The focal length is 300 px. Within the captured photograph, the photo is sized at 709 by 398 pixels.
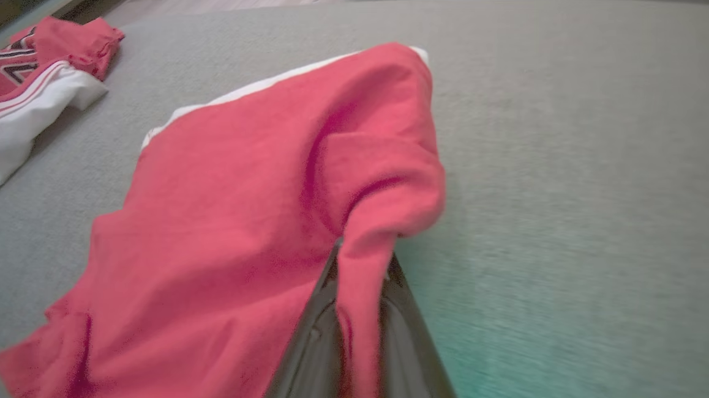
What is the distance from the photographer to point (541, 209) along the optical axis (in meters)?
0.142

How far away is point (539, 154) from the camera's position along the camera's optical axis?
159mm

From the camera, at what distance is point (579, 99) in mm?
177

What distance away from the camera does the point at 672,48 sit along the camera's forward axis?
0.194 meters

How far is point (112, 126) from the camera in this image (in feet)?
0.857

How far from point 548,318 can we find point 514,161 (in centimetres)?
8.1

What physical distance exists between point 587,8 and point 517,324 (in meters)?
0.267

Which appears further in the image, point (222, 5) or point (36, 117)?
point (222, 5)

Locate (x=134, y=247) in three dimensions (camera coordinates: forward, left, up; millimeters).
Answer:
(128, 94, -21)

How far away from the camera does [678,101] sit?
6.48 inches

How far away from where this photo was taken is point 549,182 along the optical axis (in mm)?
149

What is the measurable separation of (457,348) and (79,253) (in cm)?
23.3

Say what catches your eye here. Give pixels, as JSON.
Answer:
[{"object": "red cloth", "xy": [242, 219]}]

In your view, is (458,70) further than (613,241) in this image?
Yes

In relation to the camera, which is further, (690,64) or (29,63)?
(29,63)

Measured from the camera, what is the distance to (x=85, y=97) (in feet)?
0.938

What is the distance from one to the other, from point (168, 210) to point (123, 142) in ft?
0.515

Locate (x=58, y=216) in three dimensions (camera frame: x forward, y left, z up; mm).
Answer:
(215, 215, -13)
